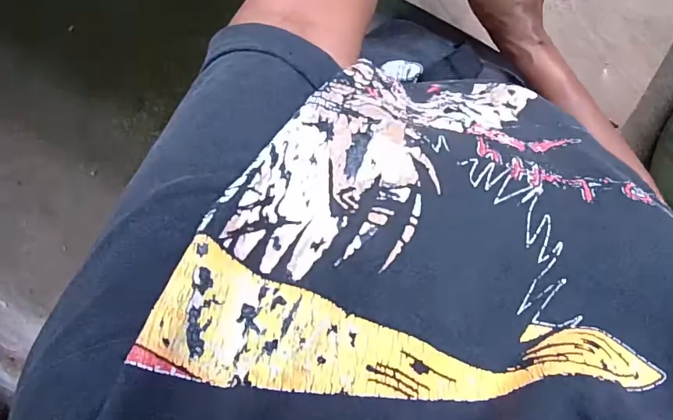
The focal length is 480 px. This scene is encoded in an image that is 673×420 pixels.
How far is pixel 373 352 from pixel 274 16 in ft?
0.56

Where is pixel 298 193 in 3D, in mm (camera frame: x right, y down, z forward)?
(-14, -6, 172)

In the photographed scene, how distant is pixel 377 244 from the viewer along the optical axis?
0.512 ft

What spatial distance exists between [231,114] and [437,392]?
128mm

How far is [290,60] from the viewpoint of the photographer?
21.3cm

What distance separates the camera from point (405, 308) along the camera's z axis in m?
0.15

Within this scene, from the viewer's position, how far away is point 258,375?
0.428 feet

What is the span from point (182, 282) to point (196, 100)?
0.301ft

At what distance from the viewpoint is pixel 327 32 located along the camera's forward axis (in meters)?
0.24

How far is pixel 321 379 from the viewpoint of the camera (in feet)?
0.45

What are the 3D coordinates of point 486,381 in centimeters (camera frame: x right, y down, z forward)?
(5.0, 6.0, 15.3)

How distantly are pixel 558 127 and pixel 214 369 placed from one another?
22.6 cm

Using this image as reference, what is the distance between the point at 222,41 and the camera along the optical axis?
220 mm

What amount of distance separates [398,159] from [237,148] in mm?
60

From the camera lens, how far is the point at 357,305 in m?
0.15

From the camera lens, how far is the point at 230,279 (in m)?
0.15

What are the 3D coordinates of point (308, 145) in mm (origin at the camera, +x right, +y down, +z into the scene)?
(-11, -25, 182)
